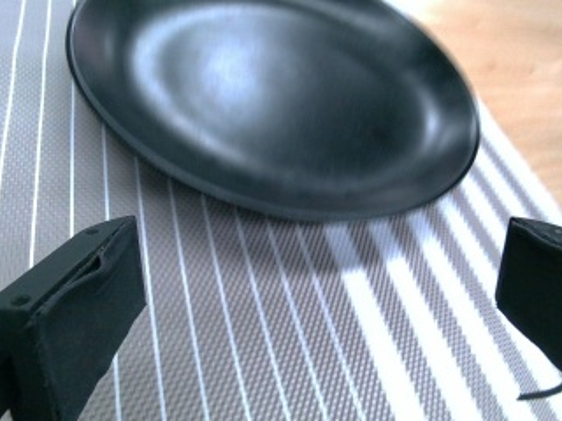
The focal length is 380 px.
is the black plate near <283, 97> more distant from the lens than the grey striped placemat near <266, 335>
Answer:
yes
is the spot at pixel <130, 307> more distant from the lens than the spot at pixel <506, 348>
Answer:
no
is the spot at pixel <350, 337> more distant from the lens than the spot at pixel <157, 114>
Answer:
no
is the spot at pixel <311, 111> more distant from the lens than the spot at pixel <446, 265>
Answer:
yes
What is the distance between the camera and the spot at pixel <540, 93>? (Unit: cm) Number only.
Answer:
29
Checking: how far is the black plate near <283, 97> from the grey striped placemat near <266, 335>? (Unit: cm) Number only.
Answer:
13
